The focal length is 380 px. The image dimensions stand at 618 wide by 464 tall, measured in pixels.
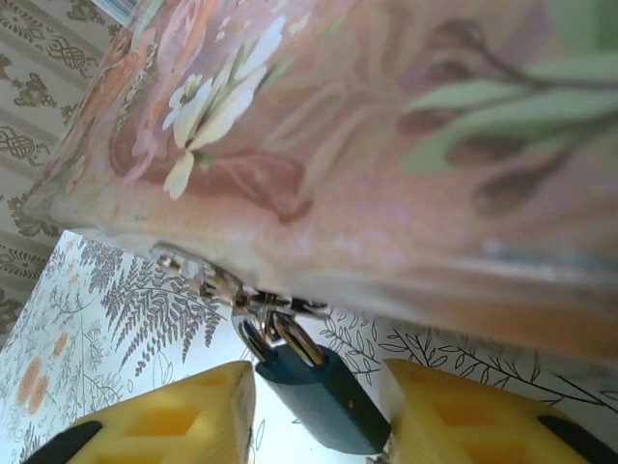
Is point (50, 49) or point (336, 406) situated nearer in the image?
point (336, 406)

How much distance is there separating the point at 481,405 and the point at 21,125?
24.05 inches

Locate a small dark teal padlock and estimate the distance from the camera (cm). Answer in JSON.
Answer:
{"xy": [323, 411], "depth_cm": 8.3}

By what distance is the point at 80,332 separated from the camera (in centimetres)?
29.0

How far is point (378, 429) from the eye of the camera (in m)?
0.085

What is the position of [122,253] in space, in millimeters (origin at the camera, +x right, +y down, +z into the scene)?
(-150, 17, 296)

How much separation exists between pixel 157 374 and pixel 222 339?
5.3 cm

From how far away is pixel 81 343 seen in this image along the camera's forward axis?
0.279 m

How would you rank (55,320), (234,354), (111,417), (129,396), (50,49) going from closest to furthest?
(111,417), (234,354), (129,396), (55,320), (50,49)

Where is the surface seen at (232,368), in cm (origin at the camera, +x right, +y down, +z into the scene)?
(-1.8, 3.0, 8.4)

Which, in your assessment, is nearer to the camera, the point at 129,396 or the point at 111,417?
the point at 111,417

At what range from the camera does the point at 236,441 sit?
0.233ft

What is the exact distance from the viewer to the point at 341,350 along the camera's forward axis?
0.128 metres

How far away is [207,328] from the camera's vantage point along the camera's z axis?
0.184 meters

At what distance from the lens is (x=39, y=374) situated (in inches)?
12.35

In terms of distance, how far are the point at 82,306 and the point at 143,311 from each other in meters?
0.113

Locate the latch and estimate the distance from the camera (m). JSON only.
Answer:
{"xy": [253, 301], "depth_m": 0.077}

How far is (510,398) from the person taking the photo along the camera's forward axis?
0.069 meters

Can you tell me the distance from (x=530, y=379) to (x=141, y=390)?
18.8cm

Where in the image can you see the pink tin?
(367, 145)
